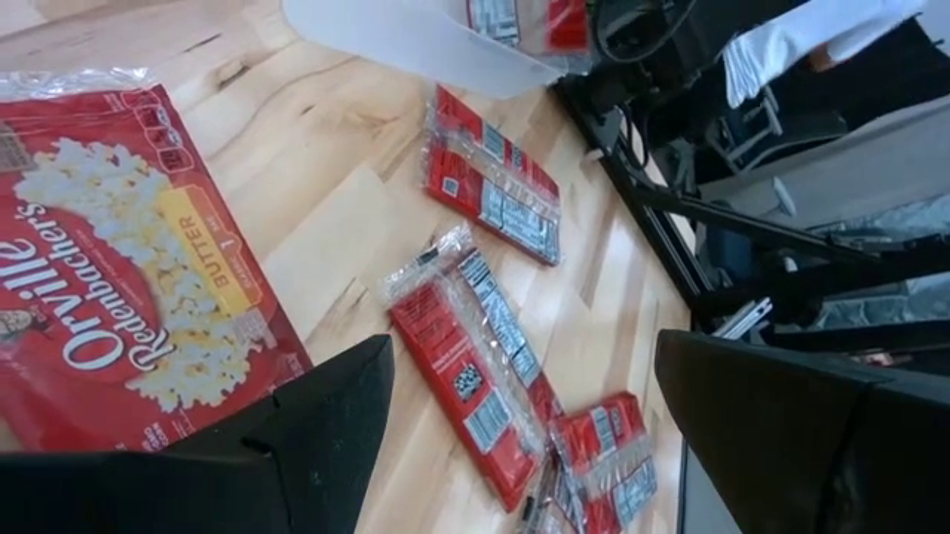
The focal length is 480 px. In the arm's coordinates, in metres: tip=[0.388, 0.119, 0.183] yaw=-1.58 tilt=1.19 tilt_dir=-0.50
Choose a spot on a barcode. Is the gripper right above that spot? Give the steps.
Barcode: pixel (486, 423)
Where the gripper would land: (207, 467)
Gap right in the image ≈ 0.169 m
Gap up in the image ≈ 0.057 m
Image right, in the arm's axes = (cos(yaw), sin(yaw)) = (cos(-1.58), sin(-1.58)) = (-0.009, -1.000)
Image up, in the arm's axes = (-sin(yaw), cos(yaw)) = (1.000, -0.009)
Move = gap right × image right + gap up × image up = 0.169 × (-0.009, -1.000) + 0.057 × (1.000, -0.009) = (0.055, -0.170) m
Target = tip + move = (0.388, 0.119) + (0.055, -0.170) = (0.443, -0.051) m
Distance to move = √(0.055² + (-0.170)²) = 0.179 m
Lined up (within 0.02 m)? 0.179 ≥ 0.02, so no
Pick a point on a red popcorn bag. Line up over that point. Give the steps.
Red popcorn bag: pixel (453, 318)
Where the gripper would land: (207, 467)
Gap right in the image ≈ 0.129 m
Gap up in the image ≈ 0.120 m
Image right, in the arm's axes = (cos(yaw), sin(yaw)) = (cos(-1.58), sin(-1.58)) = (-0.009, -1.000)
Image up, in the arm's axes = (-sin(yaw), cos(yaw)) = (1.000, -0.009)
Move = gap right × image right + gap up × image up = 0.129 × (-0.009, -1.000) + 0.120 × (1.000, -0.009) = (0.119, -0.130) m
Target = tip + move = (0.388, 0.119) + (0.119, -0.130) = (0.507, -0.011) m
Distance to move = √(0.119² + (-0.130)²) = 0.176 m
Lined up before the move (within 0.02 m)? 0.176 ≥ 0.02, so no
